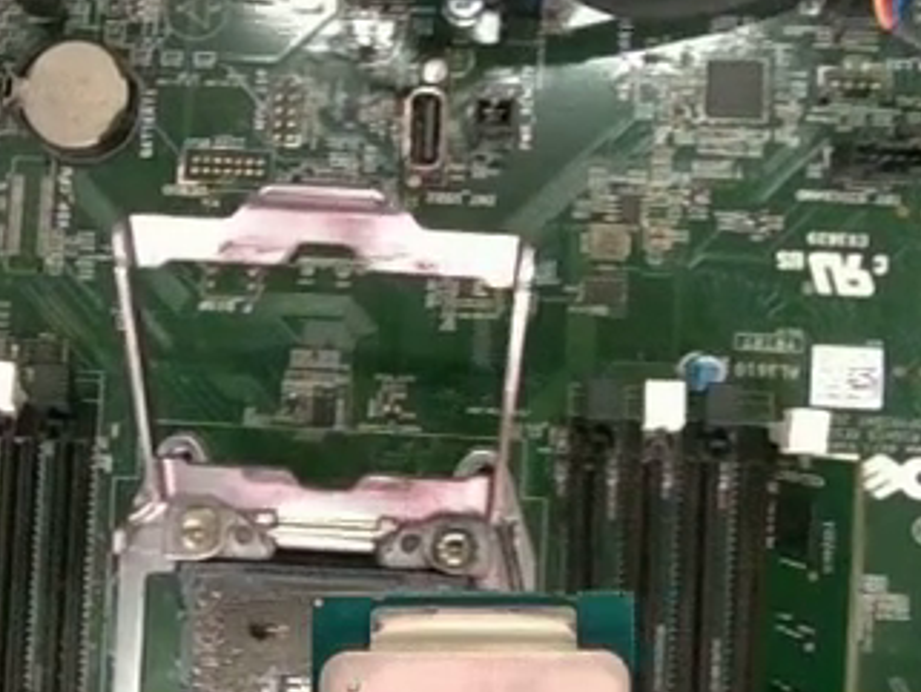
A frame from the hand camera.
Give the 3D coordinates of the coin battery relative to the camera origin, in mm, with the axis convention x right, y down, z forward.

(-60, -46, 208)

